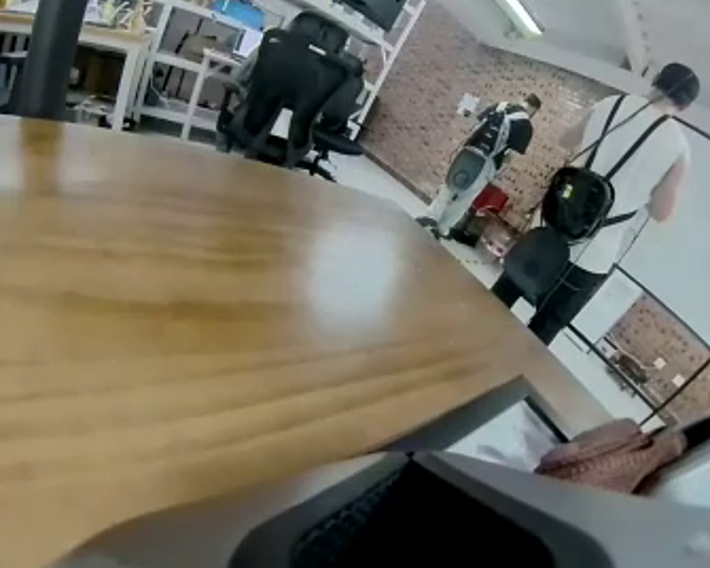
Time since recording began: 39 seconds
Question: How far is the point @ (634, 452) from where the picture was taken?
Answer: Around 9.3 cm

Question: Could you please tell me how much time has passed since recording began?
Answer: 39 seconds have passed since recording began.

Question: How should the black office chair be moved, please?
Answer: Hold the backrest and roll it gently.

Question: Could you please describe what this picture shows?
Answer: A tilted view across a shiny wooden table shows a room with office seating, shelves, a brick-patterned wall and people wearing gear on their backs.

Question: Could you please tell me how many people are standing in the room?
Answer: There are two people standing in the room.

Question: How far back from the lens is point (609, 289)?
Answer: Around 247.9 cm

